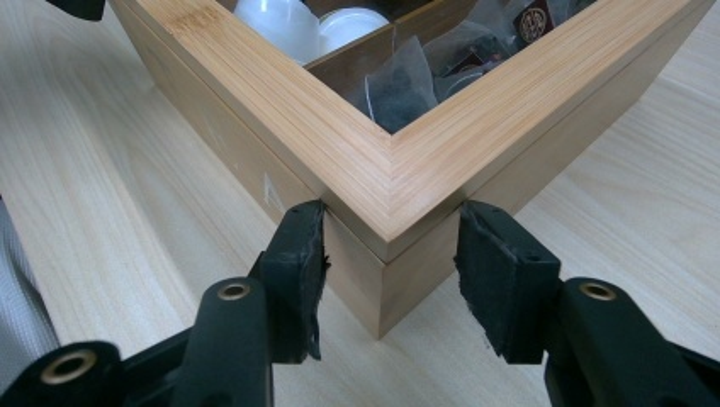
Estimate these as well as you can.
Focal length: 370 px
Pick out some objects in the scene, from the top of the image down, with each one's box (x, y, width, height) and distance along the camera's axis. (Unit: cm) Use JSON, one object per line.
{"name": "white plastic cup", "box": [319, 7, 70, 49], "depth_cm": 18.2}
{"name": "tea bag", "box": [423, 20, 86, 58], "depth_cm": 17.6}
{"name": "tea bag", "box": [360, 37, 76, 97], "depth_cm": 15.7}
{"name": "tea bag", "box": [435, 61, 66, 42], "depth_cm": 17.0}

